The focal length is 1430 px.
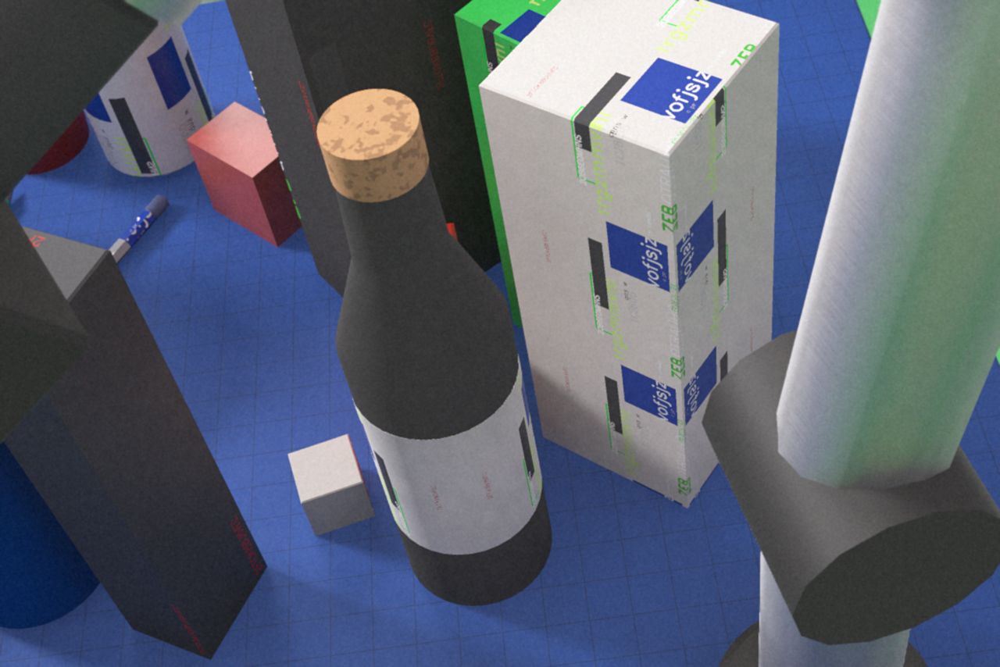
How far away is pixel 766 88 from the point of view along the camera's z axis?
0.479 m

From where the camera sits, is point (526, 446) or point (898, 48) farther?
point (526, 446)

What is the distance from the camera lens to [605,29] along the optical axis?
0.475 metres

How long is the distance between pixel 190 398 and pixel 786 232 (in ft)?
0.947

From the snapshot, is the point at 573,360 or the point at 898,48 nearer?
the point at 898,48

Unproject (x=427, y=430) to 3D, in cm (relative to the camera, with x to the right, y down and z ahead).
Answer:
(-2.4, 3.3, 47.9)

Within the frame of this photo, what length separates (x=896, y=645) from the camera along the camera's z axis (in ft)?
1.391

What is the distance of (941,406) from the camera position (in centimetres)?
32.9

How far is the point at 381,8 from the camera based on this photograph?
548 mm

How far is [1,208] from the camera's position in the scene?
0.280 meters

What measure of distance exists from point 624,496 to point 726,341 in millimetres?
88

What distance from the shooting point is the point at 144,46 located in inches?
27.33

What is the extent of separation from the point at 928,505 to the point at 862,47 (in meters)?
0.457

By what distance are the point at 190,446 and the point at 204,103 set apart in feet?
0.937

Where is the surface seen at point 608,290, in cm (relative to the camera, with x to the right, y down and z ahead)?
(3.8, -1.5, 50.7)

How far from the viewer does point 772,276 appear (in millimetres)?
561

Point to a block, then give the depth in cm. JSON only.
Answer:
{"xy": [245, 173], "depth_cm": 67.9}

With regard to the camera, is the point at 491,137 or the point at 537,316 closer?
the point at 491,137
